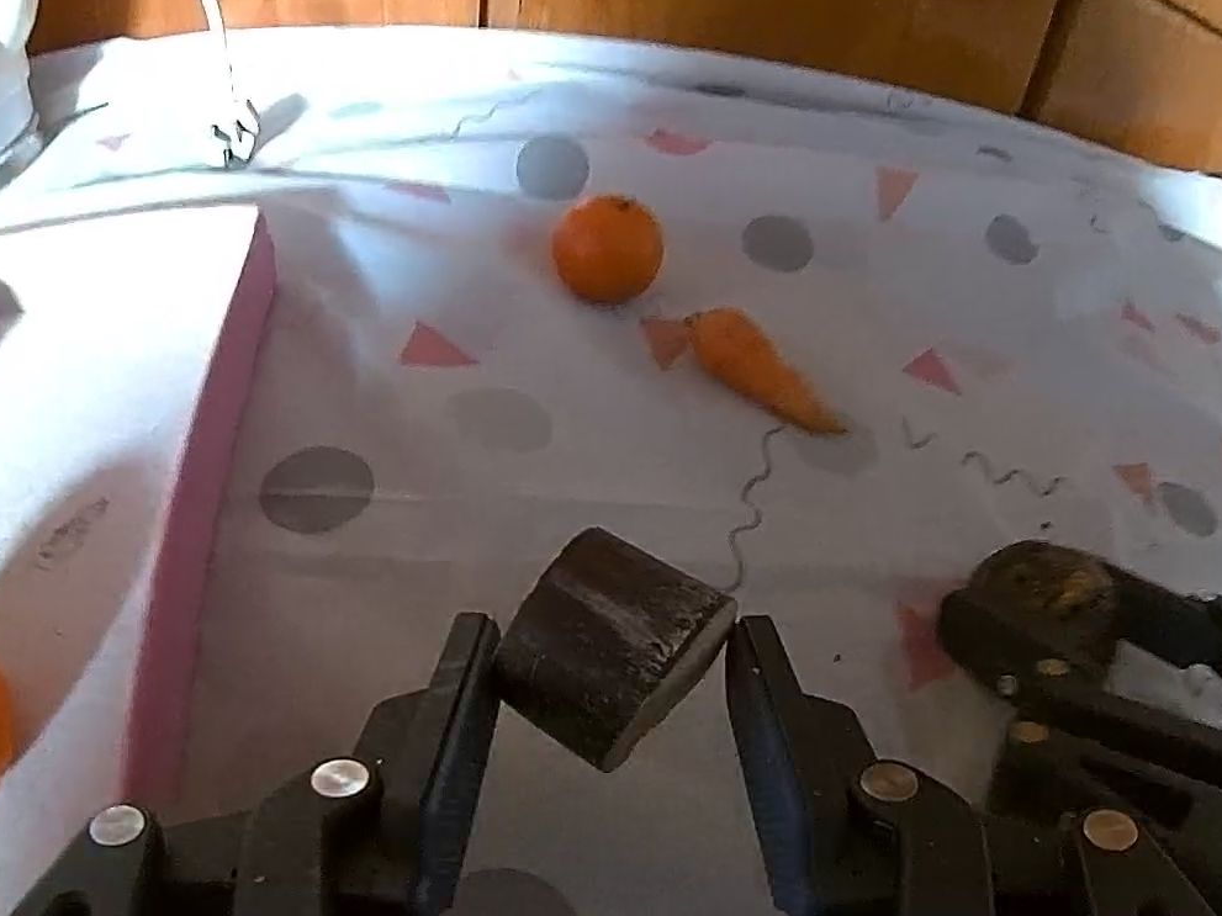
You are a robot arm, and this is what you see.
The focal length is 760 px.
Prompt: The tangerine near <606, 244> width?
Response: 3.8 cm.

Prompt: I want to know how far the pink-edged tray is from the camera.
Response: 16.0 cm.

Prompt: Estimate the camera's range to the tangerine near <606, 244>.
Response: 24.7 cm.

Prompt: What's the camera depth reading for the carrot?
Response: 23.7 cm.

